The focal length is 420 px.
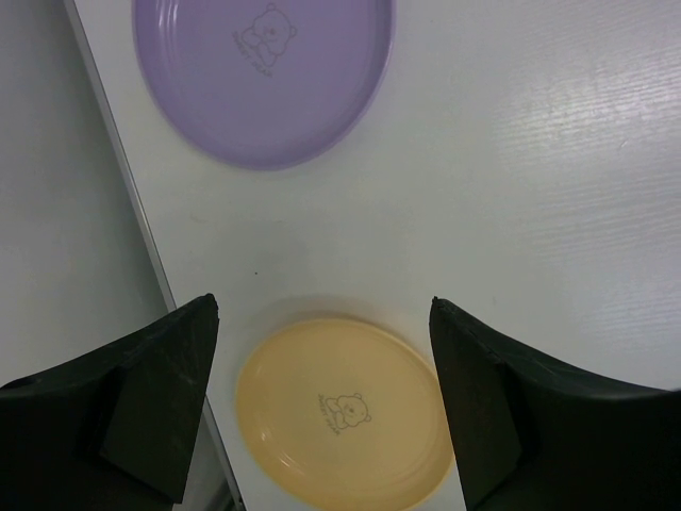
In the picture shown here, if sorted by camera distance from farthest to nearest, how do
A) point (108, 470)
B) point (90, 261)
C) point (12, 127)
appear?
1. point (90, 261)
2. point (12, 127)
3. point (108, 470)

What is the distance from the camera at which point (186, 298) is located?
0.394m

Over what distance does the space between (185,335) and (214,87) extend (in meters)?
0.271

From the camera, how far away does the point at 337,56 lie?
30.3 cm

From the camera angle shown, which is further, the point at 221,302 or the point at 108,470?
the point at 221,302

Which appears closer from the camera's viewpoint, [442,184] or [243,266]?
[442,184]

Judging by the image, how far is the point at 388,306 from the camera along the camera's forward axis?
347 mm

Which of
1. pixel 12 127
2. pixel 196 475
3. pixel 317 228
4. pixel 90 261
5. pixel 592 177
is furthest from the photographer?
pixel 196 475

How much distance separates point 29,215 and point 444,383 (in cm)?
40.6

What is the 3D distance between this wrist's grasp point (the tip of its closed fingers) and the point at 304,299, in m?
0.218

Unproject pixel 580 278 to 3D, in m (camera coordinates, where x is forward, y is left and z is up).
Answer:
(0.306, -0.174, -0.016)

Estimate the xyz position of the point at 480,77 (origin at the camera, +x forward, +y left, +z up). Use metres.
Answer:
(0.289, -0.095, 0.125)

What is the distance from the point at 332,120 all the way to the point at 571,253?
7.95 inches

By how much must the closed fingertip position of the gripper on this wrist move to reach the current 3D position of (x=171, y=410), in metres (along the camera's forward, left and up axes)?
(-0.043, 0.038, -0.021)

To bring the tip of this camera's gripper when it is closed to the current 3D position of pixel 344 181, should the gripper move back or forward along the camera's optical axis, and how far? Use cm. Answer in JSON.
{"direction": "forward", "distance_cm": 18.0}

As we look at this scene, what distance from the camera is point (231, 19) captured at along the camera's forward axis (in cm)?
31.4

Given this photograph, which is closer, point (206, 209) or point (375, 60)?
point (375, 60)

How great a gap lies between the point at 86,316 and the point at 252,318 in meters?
0.174

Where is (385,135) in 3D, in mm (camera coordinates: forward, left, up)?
(313, -31, 90)

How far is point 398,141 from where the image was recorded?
312mm

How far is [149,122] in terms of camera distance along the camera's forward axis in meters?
0.357

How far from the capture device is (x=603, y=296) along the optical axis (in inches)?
12.01

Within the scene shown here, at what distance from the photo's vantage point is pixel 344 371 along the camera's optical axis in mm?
367

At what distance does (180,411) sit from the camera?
0.367 feet

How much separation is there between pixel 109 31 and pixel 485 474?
41.4 cm

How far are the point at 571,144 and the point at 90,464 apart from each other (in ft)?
1.033

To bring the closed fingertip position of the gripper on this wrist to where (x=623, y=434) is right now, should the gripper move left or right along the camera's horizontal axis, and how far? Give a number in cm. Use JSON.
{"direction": "right", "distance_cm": 4.2}
